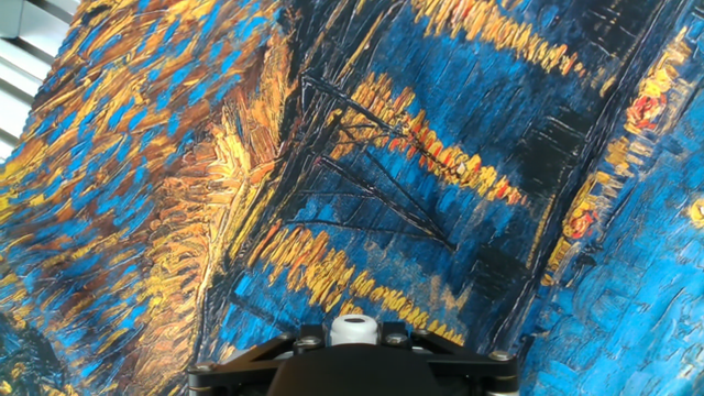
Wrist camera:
The point at x=342, y=130 is how far from the camera?
Answer:
39.0cm
depth of the point at x=567, y=374
Answer:
38.3cm
What is the distance between the camera and the point at x=130, y=200?
Answer:
40.3cm
